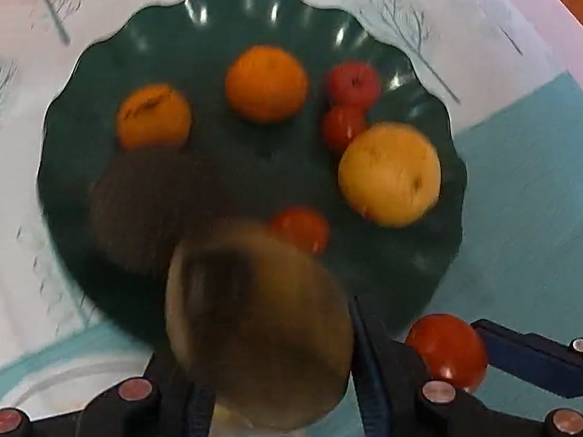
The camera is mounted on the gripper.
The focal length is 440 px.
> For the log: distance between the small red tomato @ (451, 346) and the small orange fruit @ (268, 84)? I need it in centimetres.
About 16.0 centimetres.
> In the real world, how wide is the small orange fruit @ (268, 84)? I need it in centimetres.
About 4.5 centimetres.
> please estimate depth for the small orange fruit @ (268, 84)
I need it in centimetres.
About 23.4 centimetres.
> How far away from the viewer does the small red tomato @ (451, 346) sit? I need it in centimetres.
About 14.5 centimetres.
